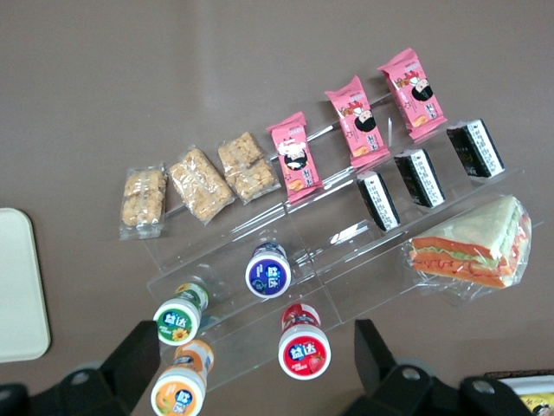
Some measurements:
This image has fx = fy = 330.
- I'd like the distance from the camera to pixel (503, 190).
- approximately 0.553 metres
- Which of the two, pixel (516, 221) or pixel (109, 177), is further from the camera?
- pixel (109, 177)
- What's the range from the camera to pixel (223, 172)?
- approximately 0.552 metres
- How far back from the lens is pixel (402, 276)?
- approximately 0.572 metres
- What's the distance from my viewpoint to pixel (223, 315)?
- approximately 0.581 metres
- what is distance of pixel (347, 28) to the camera
- approximately 0.534 metres
- Please determine how far apart pixel (402, 276) and pixel (516, 221) are.
- approximately 0.248 metres
